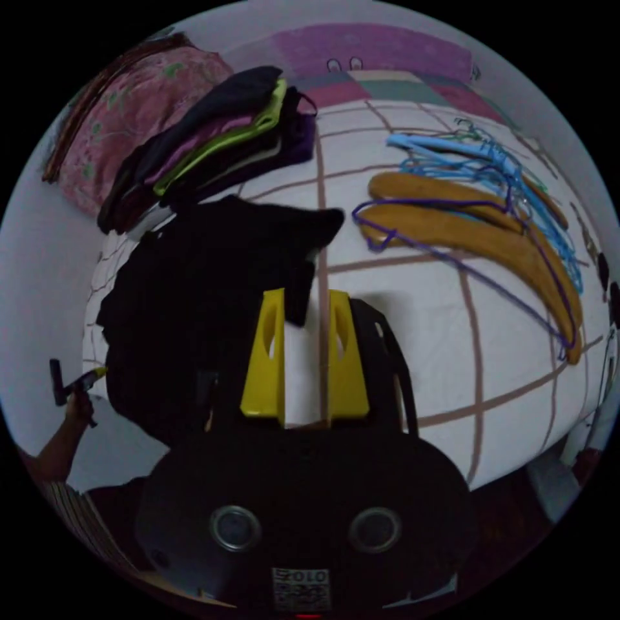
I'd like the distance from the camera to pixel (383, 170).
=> About 31.5 cm.
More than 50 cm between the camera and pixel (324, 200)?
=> No.
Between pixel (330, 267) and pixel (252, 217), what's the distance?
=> About 22.4 cm.
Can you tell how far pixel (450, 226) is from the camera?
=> About 22.9 cm.
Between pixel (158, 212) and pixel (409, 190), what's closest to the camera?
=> Pixel (409, 190).
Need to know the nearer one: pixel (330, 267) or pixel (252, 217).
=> Pixel (330, 267).
